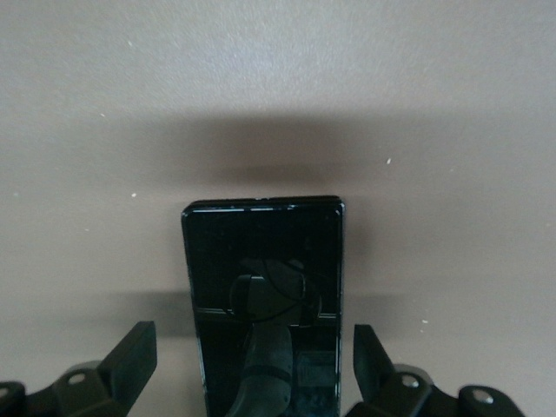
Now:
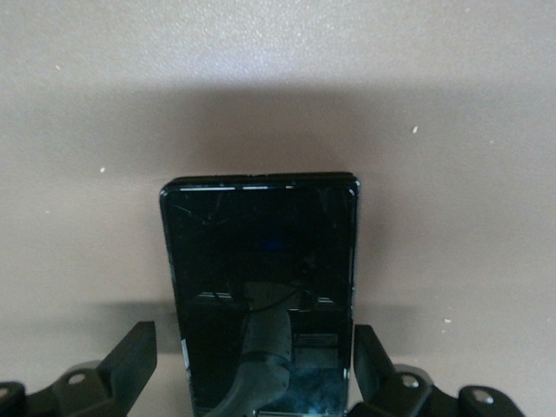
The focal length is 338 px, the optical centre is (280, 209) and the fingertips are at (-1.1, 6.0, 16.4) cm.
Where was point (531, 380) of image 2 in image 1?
[514, 366]
